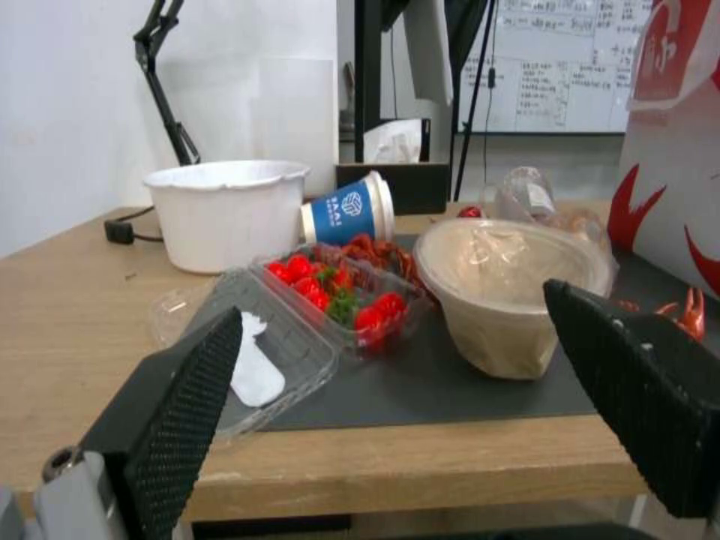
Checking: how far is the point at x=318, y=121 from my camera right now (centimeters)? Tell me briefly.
The estimated depth of the point at x=318, y=121 from the camera is 72.3 centimeters.
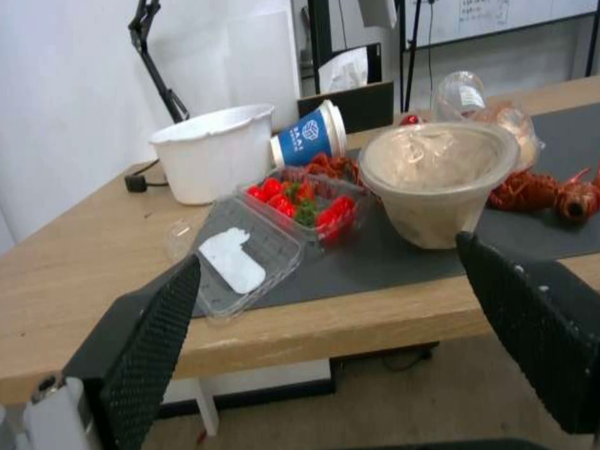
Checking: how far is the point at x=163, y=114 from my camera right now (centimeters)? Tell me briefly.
The estimated depth of the point at x=163, y=114 from the camera is 81.8 centimeters.
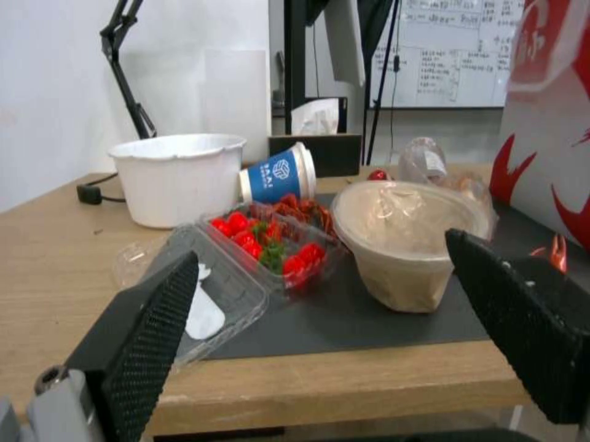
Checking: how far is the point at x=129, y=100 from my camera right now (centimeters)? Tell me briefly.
The estimated depth of the point at x=129, y=100 from the camera is 63.3 centimeters.
